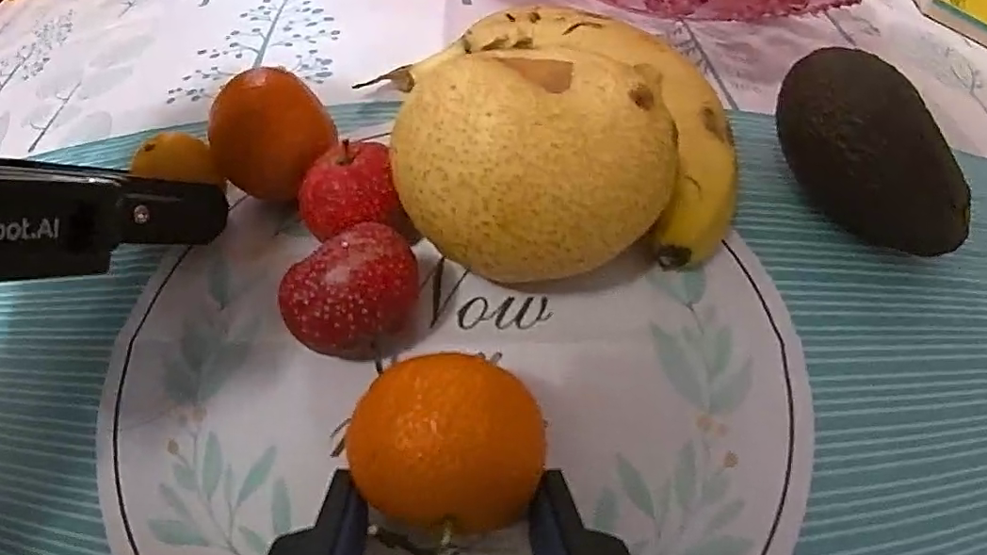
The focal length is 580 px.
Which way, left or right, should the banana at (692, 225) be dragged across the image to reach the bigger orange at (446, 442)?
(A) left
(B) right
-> A
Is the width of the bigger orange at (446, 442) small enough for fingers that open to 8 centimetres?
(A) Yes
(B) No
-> A
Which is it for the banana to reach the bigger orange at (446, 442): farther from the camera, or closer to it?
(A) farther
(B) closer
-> B
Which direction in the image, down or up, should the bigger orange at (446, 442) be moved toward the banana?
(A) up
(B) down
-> A
